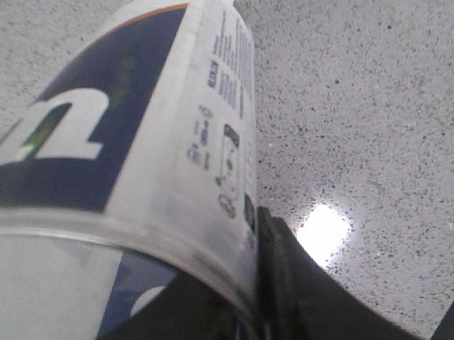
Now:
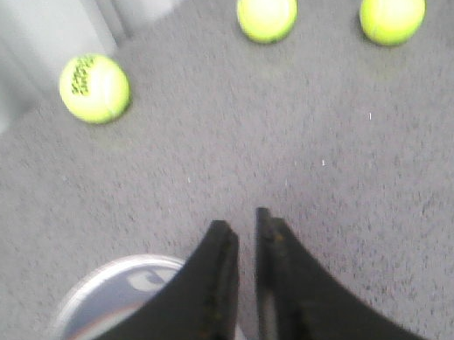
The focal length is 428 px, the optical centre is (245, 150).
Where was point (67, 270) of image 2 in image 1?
out of view
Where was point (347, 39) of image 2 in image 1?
out of view
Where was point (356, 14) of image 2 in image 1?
out of view
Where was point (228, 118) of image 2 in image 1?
out of view
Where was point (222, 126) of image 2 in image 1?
out of view
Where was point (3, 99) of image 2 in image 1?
out of view
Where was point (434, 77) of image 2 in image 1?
out of view
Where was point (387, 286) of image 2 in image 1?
out of view
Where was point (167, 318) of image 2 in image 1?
on the gripper
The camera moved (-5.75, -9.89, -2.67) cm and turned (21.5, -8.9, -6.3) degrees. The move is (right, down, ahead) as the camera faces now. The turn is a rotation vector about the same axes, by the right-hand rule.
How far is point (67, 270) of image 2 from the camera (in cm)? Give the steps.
Match in image 1: out of view, so can't triangulate
Depth by eye ~ 40.5 cm
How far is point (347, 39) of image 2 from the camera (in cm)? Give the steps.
Match in image 1: out of view, so can't triangulate
Depth by eye ~ 51.2 cm
